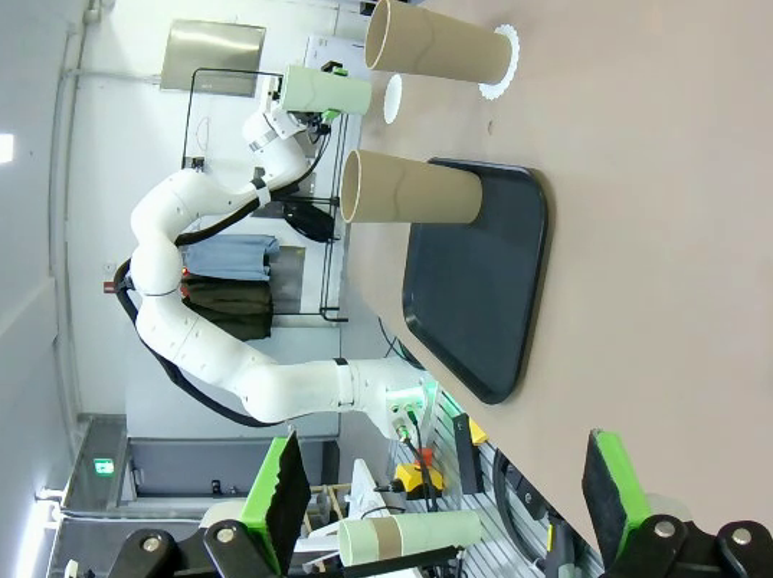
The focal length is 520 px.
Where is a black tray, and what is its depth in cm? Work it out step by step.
Location: (471, 279)
Edges: (457, 377), (488, 165)
Apparent span = sqrt((488 - 457)**2 + (377 - 165)**2) = 214 px
True span ~ 26.4 cm
Distance from the camera = focal length * true span / apparent span = 520 * 26.4 / 214 = 64.1 cm
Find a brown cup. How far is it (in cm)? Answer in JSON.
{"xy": [413, 39], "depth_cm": 50.8}
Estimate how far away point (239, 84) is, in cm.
376.2
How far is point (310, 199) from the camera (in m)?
4.286
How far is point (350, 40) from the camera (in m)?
3.921
